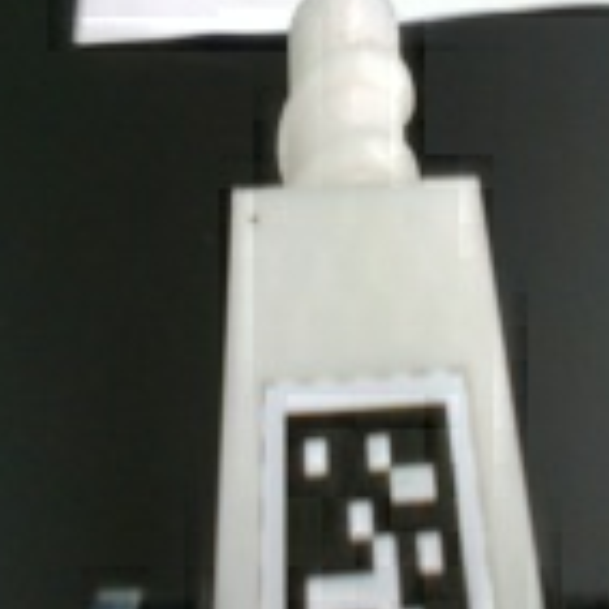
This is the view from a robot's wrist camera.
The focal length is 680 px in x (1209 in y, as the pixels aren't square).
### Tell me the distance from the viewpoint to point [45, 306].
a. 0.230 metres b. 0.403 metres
a

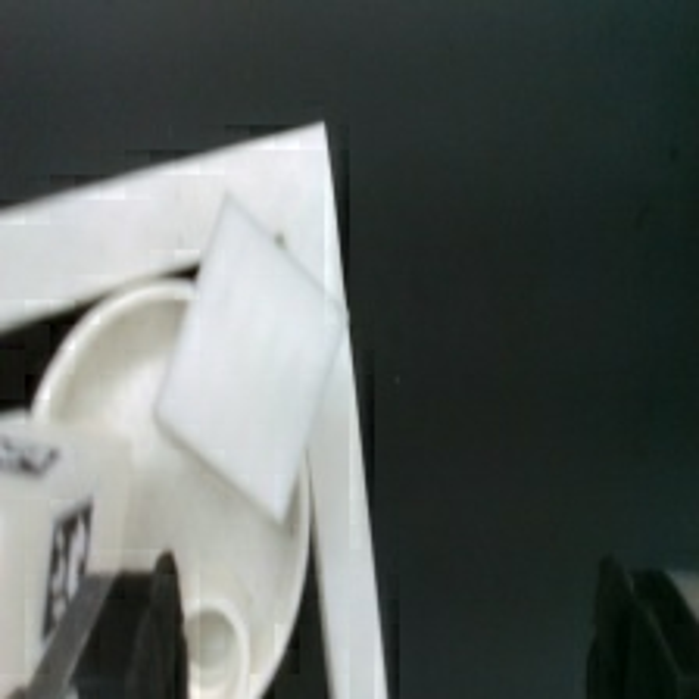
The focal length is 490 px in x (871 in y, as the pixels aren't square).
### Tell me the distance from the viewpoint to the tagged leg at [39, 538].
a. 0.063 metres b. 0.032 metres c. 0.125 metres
c

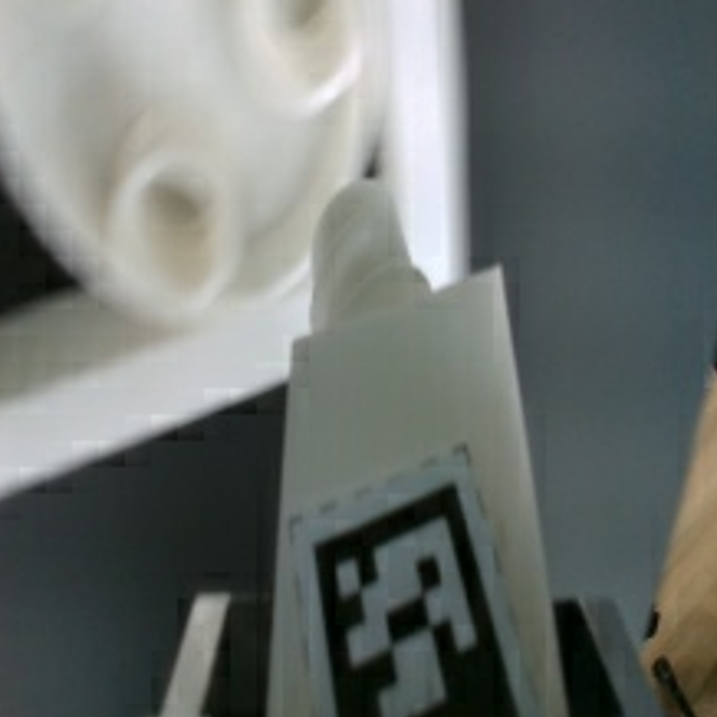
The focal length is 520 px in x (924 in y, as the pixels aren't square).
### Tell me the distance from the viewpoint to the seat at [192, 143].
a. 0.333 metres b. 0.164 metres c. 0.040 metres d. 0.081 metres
b

